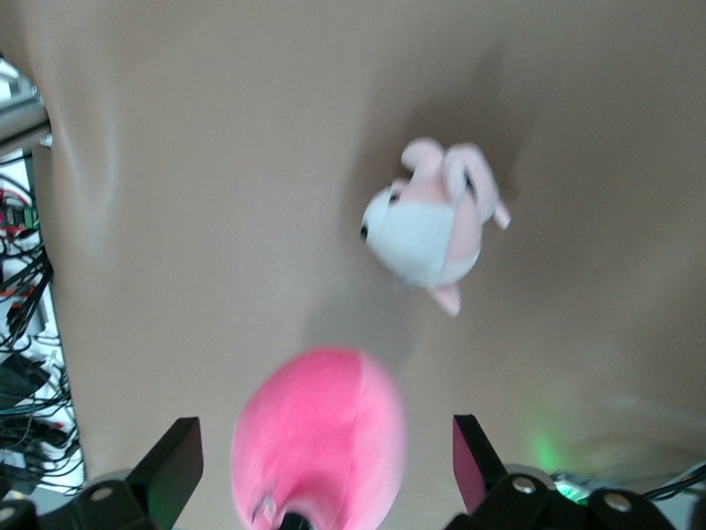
The distance from point (418, 96) to the puppy plush at (432, 225) is 0.170 meters.
The distance from point (478, 107) to point (17, 361) is 0.950 meters.
The distance from point (27, 459) to point (610, 59) is 1.397 meters.
The distance from point (562, 434) to point (687, 63) is 0.596 meters.
Looking through the camera, the puppy plush at (432, 225) is about 0.376 meters away.
Looking through the camera, point (610, 59) is about 0.419 meters away.
The camera depth at point (418, 96) is 0.459 meters.
Of the pair point (27, 459) and point (17, 361), the one farther out is point (27, 459).
